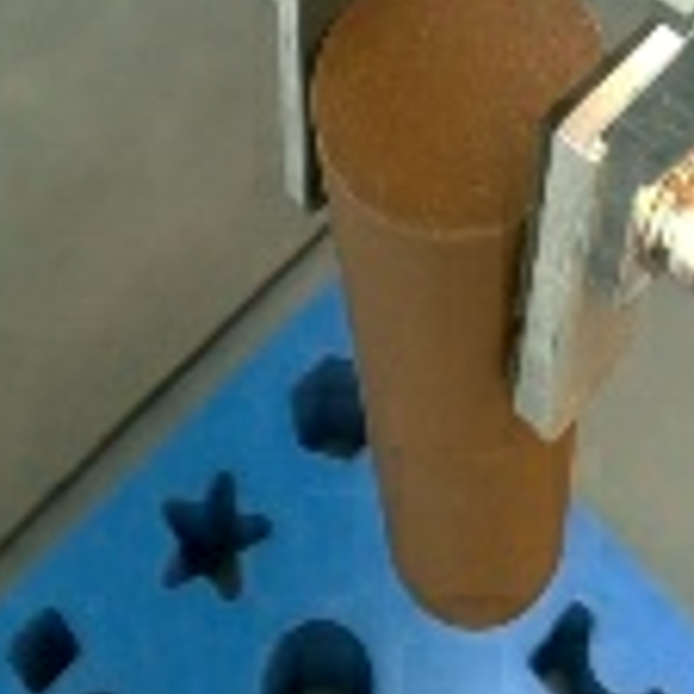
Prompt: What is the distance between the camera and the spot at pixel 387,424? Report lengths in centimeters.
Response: Approximately 16.5 cm.

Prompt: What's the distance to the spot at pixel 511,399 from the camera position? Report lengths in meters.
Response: Approximately 0.152 m.

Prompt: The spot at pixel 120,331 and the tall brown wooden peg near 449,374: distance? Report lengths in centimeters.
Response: It's about 35.0 cm.

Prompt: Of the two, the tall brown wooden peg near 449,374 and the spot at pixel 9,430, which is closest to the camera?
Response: Going with the tall brown wooden peg near 449,374.

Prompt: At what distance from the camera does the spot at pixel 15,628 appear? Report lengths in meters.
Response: It's roughly 0.374 m from the lens.

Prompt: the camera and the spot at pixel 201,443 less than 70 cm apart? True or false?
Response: True

